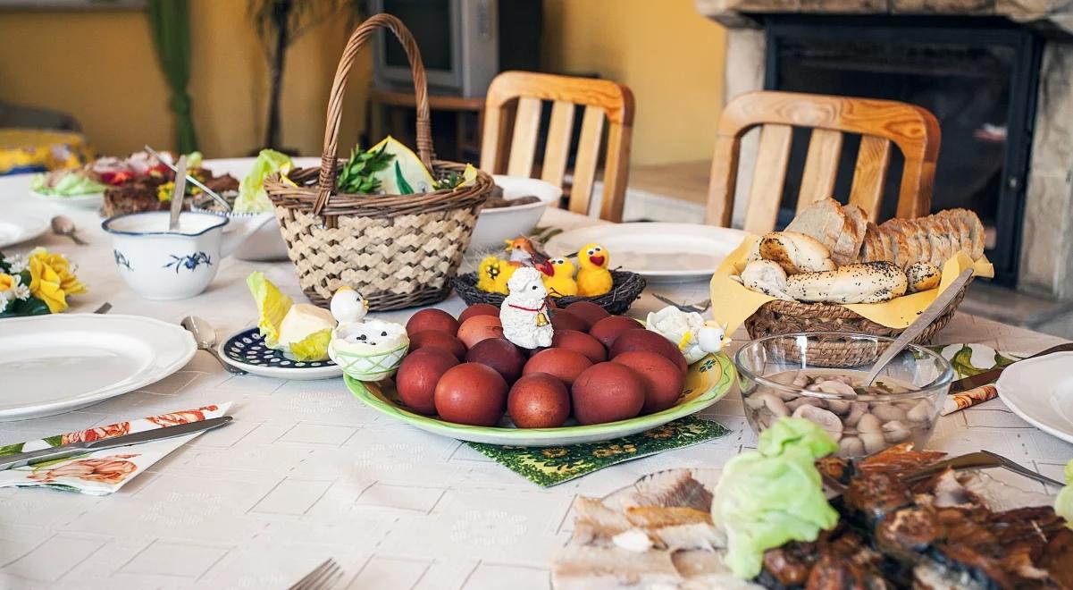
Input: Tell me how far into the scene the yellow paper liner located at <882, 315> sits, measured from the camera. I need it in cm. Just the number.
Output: 121.2
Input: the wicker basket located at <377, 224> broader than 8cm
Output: Yes
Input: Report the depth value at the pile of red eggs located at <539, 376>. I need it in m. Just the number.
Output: 1.074
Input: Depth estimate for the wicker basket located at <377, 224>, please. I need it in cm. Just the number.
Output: 139.9
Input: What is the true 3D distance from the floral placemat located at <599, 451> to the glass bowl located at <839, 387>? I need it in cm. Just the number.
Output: 17.2
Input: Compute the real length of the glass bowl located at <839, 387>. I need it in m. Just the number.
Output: 0.141
